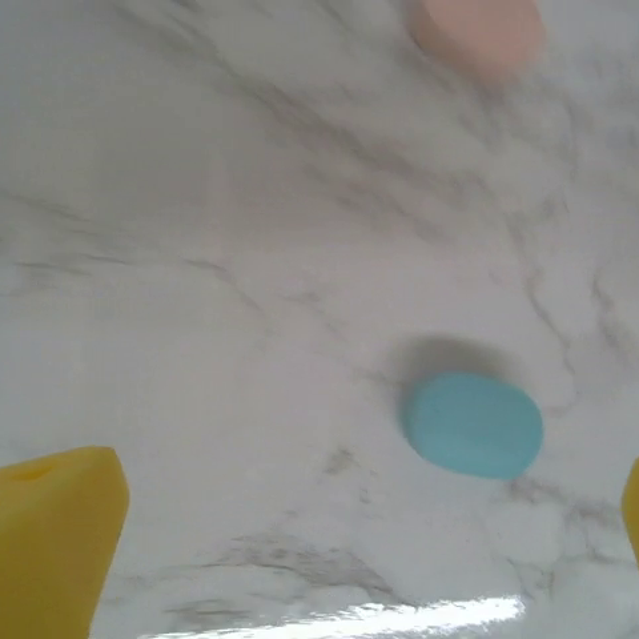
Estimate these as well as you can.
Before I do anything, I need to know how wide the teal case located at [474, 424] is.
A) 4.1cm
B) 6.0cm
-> A)
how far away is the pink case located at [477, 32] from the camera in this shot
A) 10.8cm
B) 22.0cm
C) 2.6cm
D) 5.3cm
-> B)
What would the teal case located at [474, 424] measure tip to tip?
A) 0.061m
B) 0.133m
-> A)
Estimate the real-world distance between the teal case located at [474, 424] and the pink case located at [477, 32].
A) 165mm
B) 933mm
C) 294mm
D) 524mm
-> A)
